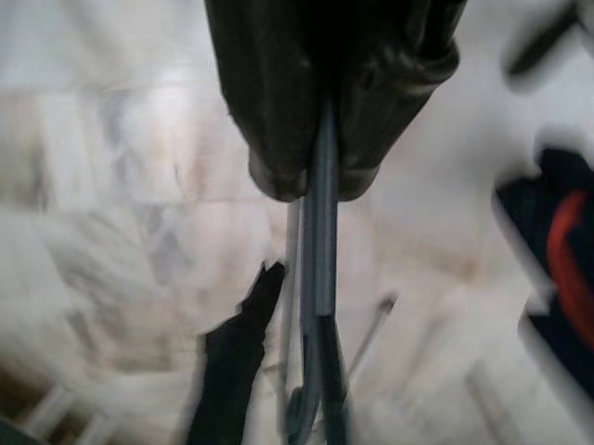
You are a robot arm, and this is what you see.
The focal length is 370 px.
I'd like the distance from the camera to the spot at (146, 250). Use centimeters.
The camera is 98.1 centimeters from the spot at (146, 250).
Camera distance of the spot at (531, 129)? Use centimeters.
Approximately 73.1 centimeters.
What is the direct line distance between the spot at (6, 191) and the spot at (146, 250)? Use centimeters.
About 38.3 centimeters apart.
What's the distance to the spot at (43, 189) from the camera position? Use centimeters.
It's about 92.6 centimeters away.
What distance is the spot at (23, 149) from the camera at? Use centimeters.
That's 88.5 centimeters.
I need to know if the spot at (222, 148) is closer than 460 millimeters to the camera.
no
